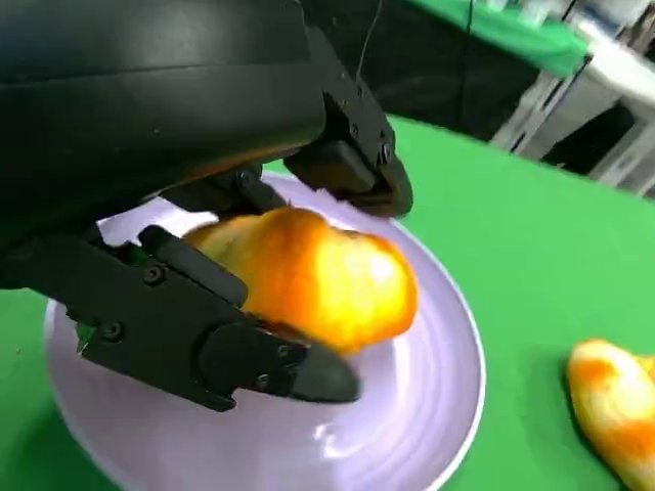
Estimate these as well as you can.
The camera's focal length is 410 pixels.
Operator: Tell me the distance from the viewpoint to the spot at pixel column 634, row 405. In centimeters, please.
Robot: The spot at pixel column 634, row 405 sits about 20.0 centimeters away.
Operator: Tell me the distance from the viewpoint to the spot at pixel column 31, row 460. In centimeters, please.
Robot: The spot at pixel column 31, row 460 sits about 13.6 centimeters away.
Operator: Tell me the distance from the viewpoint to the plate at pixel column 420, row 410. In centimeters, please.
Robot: The plate at pixel column 420, row 410 sits about 18.9 centimeters away.
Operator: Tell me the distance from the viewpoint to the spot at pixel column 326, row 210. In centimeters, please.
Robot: The spot at pixel column 326, row 210 sits about 26.8 centimeters away.
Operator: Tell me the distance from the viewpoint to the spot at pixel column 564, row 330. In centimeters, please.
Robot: The spot at pixel column 564, row 330 sits about 27.9 centimeters away.
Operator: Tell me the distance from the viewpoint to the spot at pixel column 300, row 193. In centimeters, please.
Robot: The spot at pixel column 300, row 193 sits about 26.4 centimeters away.
